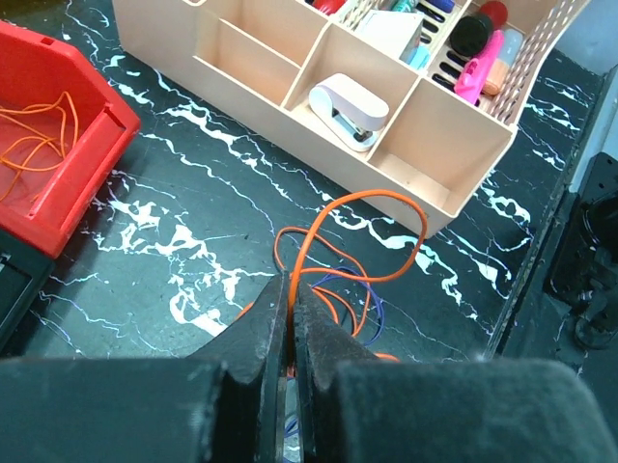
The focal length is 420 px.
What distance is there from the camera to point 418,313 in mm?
333

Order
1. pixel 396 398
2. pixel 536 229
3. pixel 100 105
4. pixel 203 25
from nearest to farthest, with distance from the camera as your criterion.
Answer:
pixel 396 398 → pixel 100 105 → pixel 203 25 → pixel 536 229

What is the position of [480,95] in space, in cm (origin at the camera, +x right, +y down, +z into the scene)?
(18.3, -14.6, 45.2)

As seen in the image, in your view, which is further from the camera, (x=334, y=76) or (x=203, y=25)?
(x=334, y=76)

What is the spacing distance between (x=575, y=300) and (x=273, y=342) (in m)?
0.374

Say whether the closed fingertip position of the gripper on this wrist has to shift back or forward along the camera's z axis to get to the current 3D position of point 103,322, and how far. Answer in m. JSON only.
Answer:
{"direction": "forward", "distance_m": 0.122}

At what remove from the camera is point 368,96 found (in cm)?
32.6

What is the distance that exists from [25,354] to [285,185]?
219 mm

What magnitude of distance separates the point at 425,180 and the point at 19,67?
0.330 metres

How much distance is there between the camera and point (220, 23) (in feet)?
1.077

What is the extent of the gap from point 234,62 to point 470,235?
25.7 centimetres

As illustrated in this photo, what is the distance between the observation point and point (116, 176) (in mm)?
316

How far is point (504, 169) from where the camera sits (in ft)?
1.390

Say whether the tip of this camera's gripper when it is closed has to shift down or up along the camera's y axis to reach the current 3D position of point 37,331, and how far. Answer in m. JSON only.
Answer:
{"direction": "down", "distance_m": 0.045}

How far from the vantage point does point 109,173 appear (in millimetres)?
316

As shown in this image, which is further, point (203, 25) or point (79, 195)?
point (203, 25)

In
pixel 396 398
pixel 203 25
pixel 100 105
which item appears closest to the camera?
pixel 396 398

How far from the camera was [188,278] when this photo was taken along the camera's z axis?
0.298m

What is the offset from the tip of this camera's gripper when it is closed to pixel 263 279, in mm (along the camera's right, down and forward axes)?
(-27, 17, 163)

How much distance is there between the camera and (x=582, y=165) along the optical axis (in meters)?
0.456

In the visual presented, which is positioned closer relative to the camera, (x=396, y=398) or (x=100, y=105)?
(x=396, y=398)

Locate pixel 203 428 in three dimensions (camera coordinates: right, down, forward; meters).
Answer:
(-0.008, 0.016, 0.033)

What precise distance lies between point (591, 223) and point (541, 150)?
9.6cm

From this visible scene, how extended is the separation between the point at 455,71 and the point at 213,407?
49.0 cm

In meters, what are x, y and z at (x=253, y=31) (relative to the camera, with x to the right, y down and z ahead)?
(-0.048, -0.173, 0.360)

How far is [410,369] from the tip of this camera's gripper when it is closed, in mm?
117

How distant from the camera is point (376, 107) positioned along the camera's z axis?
322mm
